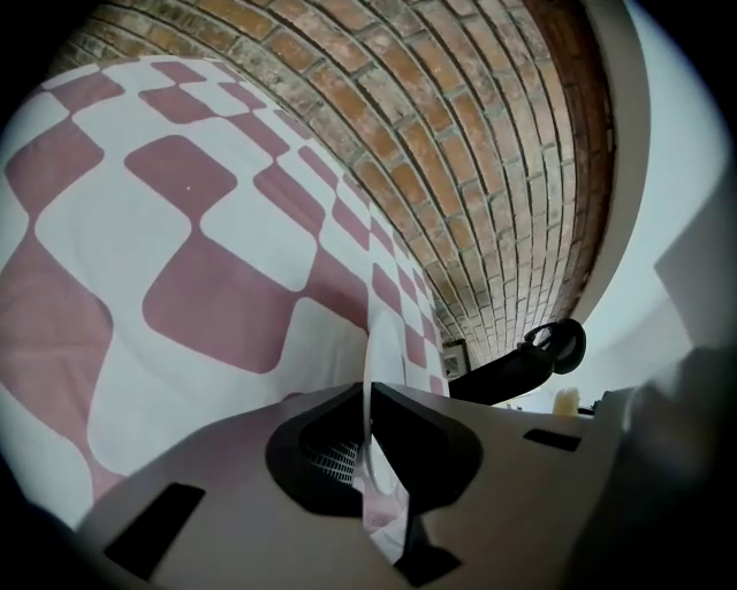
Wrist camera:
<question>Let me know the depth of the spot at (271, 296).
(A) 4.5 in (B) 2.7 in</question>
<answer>(A) 4.5 in</answer>
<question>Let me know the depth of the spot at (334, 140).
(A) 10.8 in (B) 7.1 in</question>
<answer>(A) 10.8 in</answer>
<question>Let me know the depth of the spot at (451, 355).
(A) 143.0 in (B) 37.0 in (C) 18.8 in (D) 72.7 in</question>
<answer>(B) 37.0 in</answer>
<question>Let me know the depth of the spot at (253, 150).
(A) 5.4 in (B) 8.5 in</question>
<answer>(A) 5.4 in</answer>
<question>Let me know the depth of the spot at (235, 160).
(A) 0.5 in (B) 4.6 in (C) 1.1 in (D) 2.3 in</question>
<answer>(B) 4.6 in</answer>
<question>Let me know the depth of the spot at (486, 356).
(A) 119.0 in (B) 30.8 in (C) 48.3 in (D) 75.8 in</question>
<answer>(C) 48.3 in</answer>
